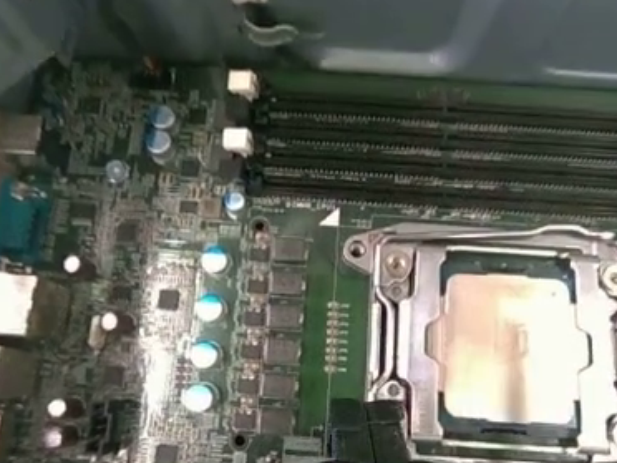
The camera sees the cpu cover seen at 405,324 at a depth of 8 inches.
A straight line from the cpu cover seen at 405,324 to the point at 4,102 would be 6 inches long.
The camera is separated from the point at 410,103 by 9 inches.
